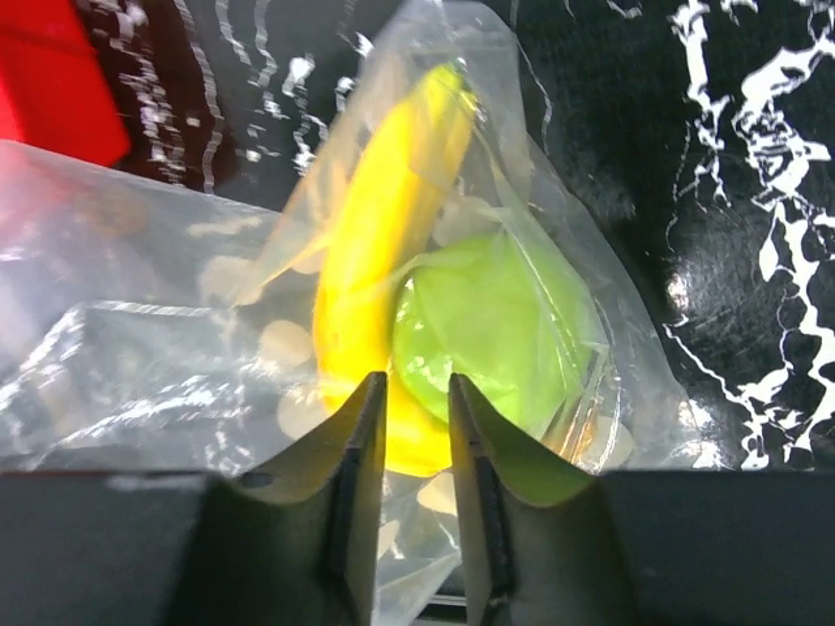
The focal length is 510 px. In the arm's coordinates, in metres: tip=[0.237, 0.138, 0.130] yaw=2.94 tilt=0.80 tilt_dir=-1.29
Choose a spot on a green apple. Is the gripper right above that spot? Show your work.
Green apple: pixel (502, 326)
Going straight down, the gripper lands at: (480, 344)
Gap right in the picture ≈ 0.008 m
Gap up in the picture ≈ 0.008 m
Picture right, in the arm's axes = (cos(yaw), sin(yaw)) = (cos(2.94), sin(2.94)) = (-0.980, 0.200)
Picture up, in the arm's axes = (-sin(yaw), cos(yaw)) = (-0.200, -0.980)
Move = gap right × picture right + gap up × picture up = 0.008 × (-0.980, 0.200) + 0.008 × (-0.200, -0.980) = (-0.009, -0.006) m
Target = tip + move = (0.237, 0.138) + (-0.009, -0.006) = (0.228, 0.132) m
Distance to move = √((-0.009)² + (-0.006)²) = 0.011 m
Lined up (within 0.02 m)? 0.011 < 0.02, so yes
